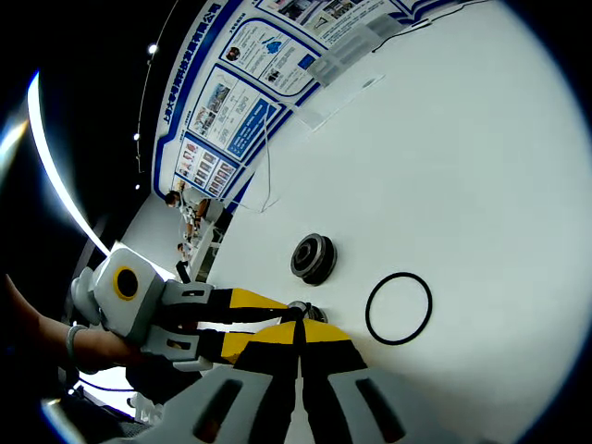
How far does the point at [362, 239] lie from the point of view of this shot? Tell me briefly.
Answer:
Maybe 15 cm.
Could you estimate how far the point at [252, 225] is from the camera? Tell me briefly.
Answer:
Its depth is about 45 cm.
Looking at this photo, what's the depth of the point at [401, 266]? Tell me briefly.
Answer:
11 cm, roughly.
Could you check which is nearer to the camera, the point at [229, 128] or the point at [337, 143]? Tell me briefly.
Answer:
The nearer one is the point at [337, 143].
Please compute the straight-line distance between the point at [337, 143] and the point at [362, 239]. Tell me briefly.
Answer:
Roughly 21 cm in a straight line.
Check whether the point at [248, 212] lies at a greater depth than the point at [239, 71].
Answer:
No.
